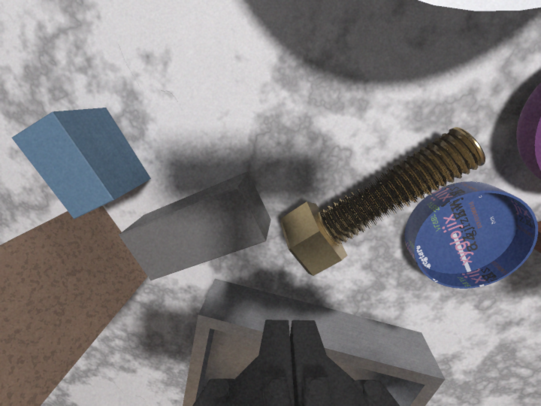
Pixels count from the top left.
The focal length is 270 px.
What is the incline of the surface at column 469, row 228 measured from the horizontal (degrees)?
0
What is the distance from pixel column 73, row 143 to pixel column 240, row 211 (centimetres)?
7.4
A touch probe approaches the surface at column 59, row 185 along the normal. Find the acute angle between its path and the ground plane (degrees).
90
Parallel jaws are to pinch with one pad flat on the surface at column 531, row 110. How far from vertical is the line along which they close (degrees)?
82
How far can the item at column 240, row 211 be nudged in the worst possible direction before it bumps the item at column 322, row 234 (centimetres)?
0.8
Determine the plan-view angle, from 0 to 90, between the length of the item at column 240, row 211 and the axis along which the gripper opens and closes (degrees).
26
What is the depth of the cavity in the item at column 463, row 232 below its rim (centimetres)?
1.1
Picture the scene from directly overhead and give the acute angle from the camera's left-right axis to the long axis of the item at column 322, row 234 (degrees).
38
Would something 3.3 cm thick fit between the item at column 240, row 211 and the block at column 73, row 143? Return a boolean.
false
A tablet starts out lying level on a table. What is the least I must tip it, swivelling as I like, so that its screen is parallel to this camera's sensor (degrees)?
23
